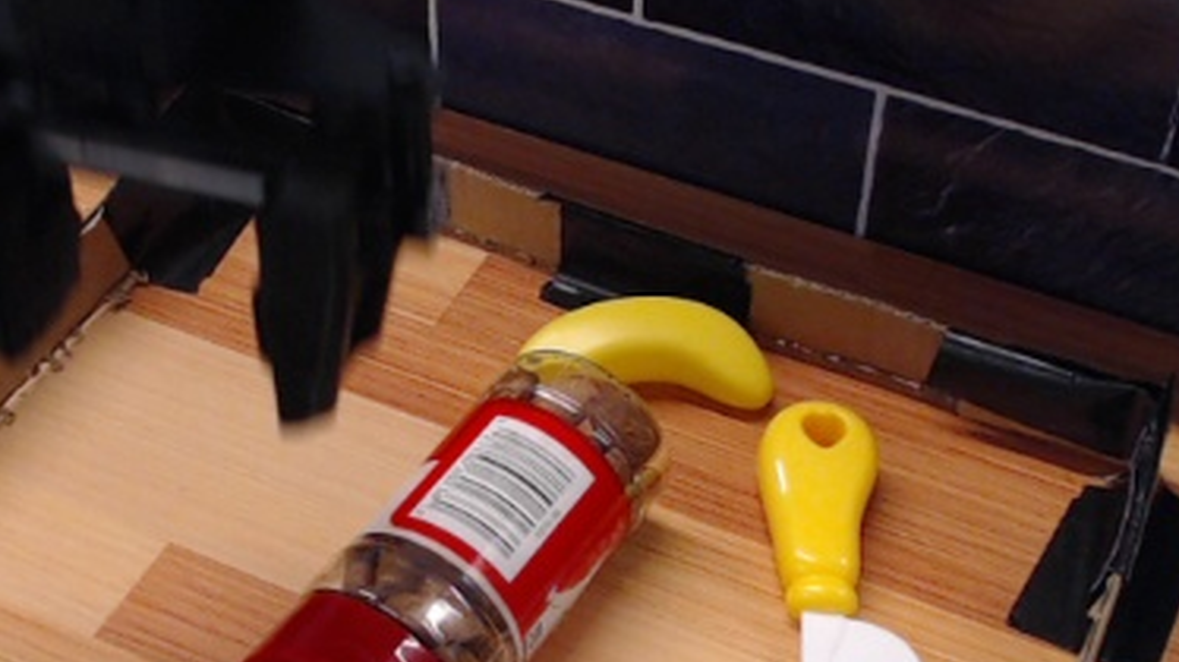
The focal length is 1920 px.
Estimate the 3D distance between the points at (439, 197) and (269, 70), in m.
0.03
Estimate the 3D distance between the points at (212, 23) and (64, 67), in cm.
2.3
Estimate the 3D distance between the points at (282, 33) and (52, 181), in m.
0.07
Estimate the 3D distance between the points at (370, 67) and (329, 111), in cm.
1.4
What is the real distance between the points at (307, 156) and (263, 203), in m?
0.01
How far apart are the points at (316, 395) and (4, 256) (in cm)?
5.9
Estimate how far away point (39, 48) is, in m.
0.29
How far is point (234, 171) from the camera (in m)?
0.30
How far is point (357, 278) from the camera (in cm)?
29.9
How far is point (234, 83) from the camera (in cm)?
28.2
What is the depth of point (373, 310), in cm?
33.0
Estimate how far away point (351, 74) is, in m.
0.28
